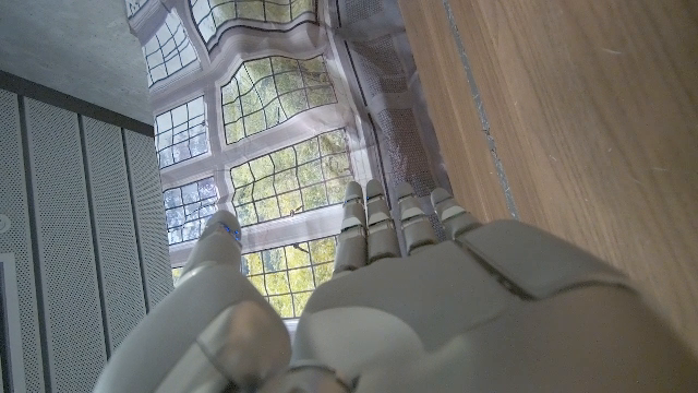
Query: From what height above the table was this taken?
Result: 0.145 m
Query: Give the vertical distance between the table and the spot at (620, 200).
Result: 0.000 m
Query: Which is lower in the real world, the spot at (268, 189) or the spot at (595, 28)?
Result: the spot at (595, 28)
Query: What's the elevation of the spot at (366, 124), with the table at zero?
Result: 0.155 m
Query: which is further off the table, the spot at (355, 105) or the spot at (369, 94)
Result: the spot at (355, 105)
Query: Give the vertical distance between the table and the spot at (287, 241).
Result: 0.416 m
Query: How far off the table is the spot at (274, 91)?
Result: 0.355 m
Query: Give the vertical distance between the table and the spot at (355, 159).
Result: 0.199 m
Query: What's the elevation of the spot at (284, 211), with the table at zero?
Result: 0.406 m
